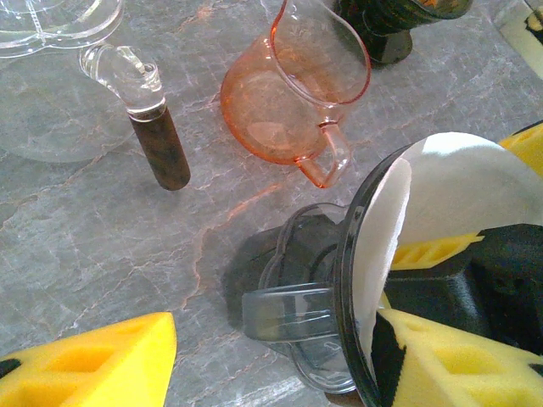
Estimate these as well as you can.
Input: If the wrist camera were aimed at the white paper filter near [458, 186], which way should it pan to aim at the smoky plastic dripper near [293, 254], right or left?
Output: Left.
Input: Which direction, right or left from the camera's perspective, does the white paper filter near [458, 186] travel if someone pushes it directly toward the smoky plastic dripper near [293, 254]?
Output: Left.
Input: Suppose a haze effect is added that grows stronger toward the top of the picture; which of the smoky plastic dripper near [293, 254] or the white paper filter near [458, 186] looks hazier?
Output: The white paper filter.
